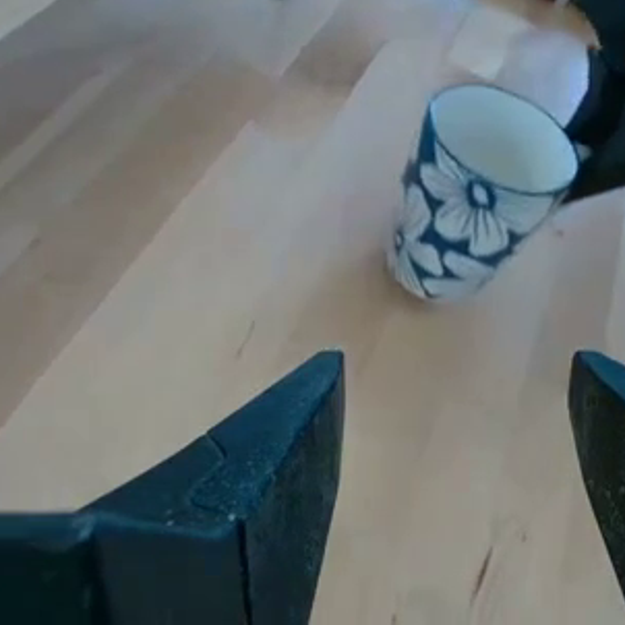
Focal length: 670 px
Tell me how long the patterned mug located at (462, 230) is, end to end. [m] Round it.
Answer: Best guess, 0.12 m.
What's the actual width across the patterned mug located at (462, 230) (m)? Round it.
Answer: Something like 0.08 m.
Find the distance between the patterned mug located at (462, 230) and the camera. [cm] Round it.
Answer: It's 35 cm away.
